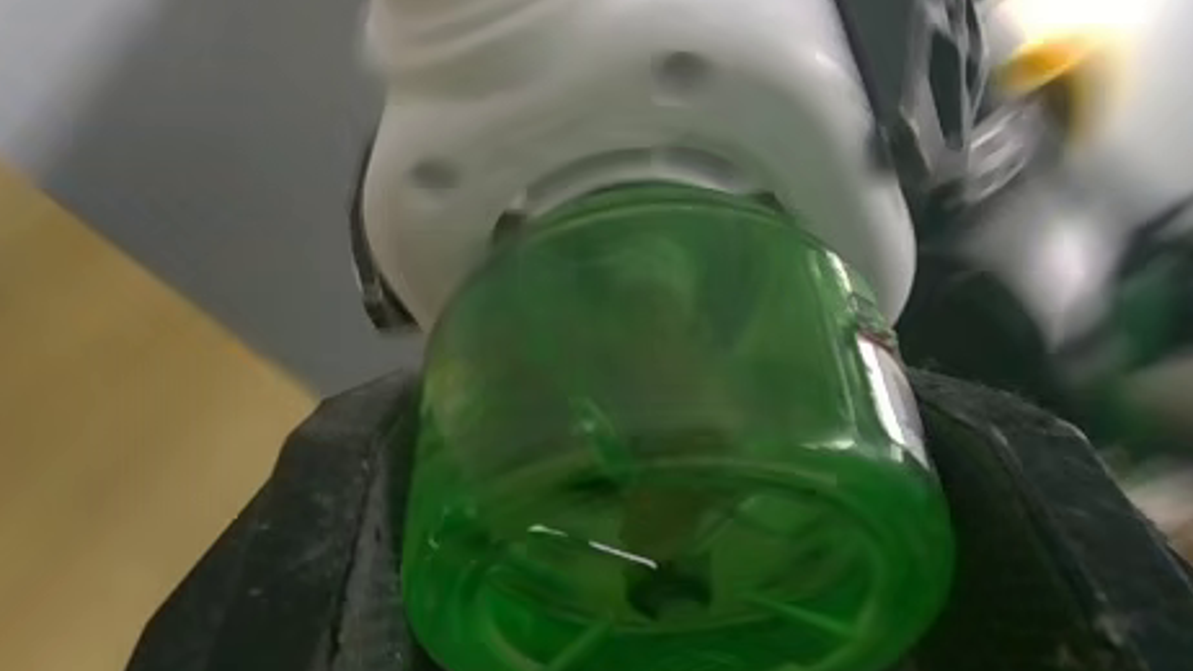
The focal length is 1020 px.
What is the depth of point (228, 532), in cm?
7.4
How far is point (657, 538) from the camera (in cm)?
7.7
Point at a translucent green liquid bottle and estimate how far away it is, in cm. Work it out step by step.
Pixel: (680, 512)
Endpoints: (418, 435), (935, 482)
Apparent size = √((935 − 418)² + (482 − 435)²) = 519 px
True size ≈ 4.0 cm
Depth = focal length × true size / apparent size = 1020 × 4.0 / 519 = 7.9 cm
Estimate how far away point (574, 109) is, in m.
0.091
